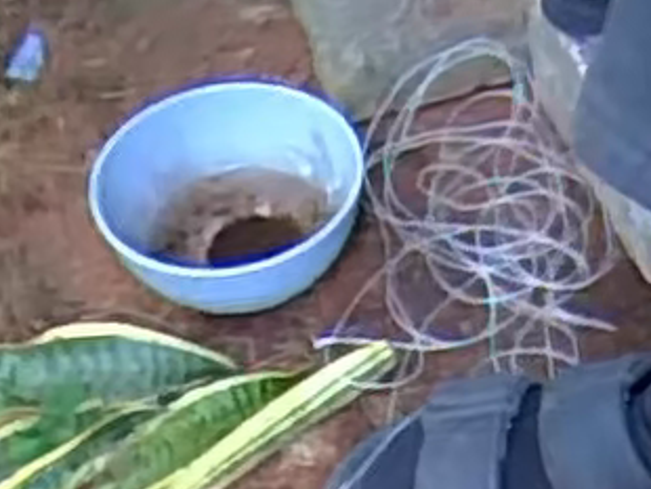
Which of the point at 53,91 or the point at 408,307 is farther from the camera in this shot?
the point at 53,91

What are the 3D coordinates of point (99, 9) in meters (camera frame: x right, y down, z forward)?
(-0.162, -0.170, 1.053)

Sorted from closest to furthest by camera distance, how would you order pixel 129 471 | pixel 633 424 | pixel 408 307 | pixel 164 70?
pixel 633 424 < pixel 129 471 < pixel 408 307 < pixel 164 70

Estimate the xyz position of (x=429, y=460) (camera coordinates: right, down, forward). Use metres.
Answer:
(0.049, 0.102, 0.667)

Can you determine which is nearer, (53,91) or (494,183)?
(494,183)

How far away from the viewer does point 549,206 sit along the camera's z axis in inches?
33.26

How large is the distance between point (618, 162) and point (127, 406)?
1.141 feet

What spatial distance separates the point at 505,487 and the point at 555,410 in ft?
0.140

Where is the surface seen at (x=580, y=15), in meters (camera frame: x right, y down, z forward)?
(0.141, -0.127, 0.779)

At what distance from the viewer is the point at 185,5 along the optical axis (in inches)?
40.10

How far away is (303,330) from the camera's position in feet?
2.663

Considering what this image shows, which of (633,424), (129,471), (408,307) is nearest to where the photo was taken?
(633,424)

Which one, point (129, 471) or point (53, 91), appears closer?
point (129, 471)

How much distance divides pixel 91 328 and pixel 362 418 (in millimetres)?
165

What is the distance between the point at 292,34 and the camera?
3.222ft

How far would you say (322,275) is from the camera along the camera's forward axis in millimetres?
790

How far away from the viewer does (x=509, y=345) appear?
0.778 metres

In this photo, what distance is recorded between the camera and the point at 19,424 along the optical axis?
76.7cm

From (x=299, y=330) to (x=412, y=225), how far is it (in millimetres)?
100

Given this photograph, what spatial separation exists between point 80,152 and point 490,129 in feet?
0.856

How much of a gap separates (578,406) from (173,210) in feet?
1.013

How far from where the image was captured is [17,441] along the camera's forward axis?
746 mm

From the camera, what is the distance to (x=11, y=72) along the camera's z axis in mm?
1017
